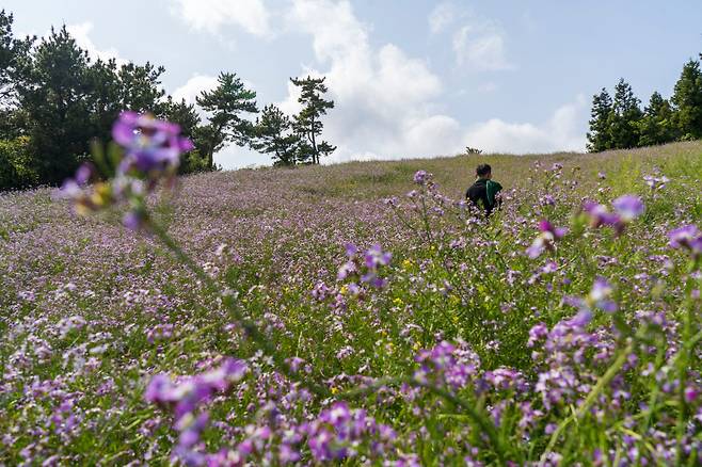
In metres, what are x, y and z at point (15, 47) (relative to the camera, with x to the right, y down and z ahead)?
(-21.44, -11.90, 31.38)

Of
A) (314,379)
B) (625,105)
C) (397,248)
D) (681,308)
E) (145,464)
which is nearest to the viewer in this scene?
(145,464)

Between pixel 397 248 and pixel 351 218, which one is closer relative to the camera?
pixel 397 248

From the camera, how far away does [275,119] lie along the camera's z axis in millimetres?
49250

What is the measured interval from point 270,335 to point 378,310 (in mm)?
1037

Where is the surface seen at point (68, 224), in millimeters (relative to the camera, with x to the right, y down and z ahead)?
(-7444, -239, 12953)

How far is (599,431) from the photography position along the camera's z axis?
2182mm

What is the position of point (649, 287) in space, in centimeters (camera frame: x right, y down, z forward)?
(233, 42, 384)

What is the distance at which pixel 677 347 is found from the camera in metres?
2.97

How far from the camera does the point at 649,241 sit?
6398 mm

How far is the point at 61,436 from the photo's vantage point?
299cm

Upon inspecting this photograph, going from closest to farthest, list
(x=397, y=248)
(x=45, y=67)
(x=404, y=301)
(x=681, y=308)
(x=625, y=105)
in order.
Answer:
(x=681, y=308) → (x=404, y=301) → (x=397, y=248) → (x=45, y=67) → (x=625, y=105)

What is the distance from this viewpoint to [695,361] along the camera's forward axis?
3.10 metres

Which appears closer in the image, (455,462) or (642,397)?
(455,462)

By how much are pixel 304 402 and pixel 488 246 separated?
7.75 feet

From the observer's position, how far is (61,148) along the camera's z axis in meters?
28.6

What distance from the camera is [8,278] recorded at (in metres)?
7.92

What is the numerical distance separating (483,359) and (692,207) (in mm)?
7194

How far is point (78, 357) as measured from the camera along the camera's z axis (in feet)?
11.0

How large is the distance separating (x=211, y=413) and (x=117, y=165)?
2160 millimetres

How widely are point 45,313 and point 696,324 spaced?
651 cm

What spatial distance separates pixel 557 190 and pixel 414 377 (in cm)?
763
